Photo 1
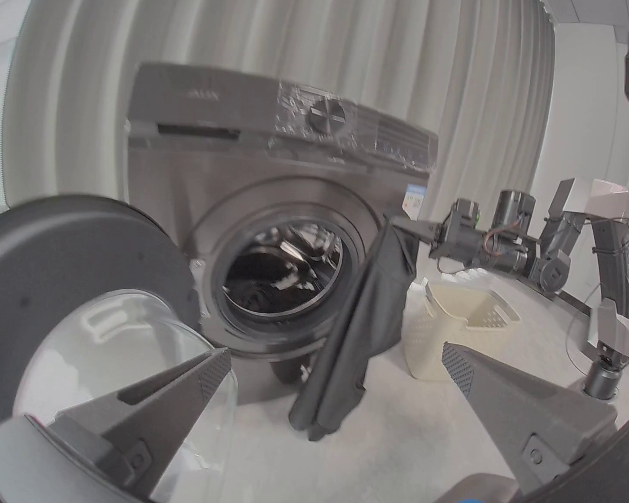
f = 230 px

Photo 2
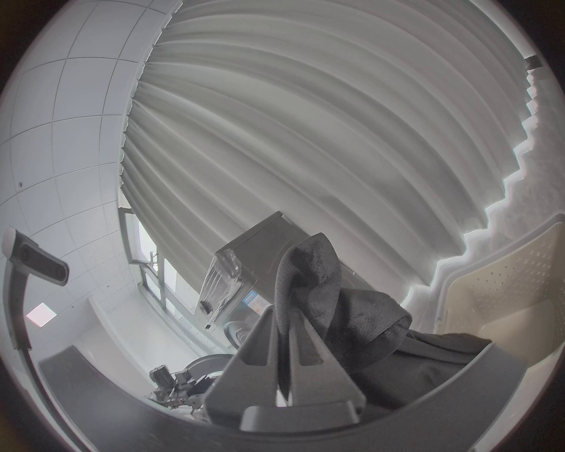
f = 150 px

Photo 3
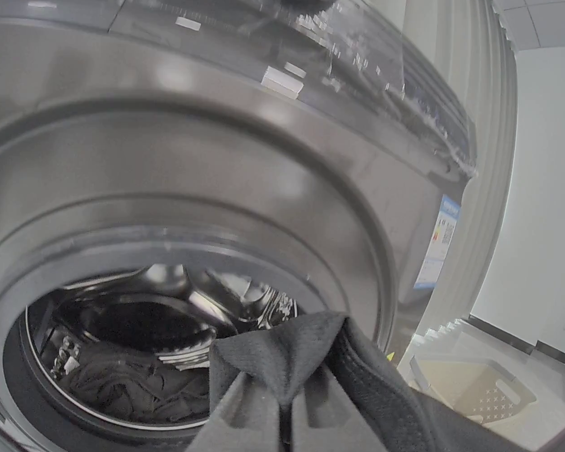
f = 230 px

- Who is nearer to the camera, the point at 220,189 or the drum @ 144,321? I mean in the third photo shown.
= point at 220,189
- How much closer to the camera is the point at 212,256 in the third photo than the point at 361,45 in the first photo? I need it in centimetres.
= 48.9
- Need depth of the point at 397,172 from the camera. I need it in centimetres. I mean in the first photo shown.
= 42.4
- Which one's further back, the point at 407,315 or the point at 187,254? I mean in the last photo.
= point at 407,315
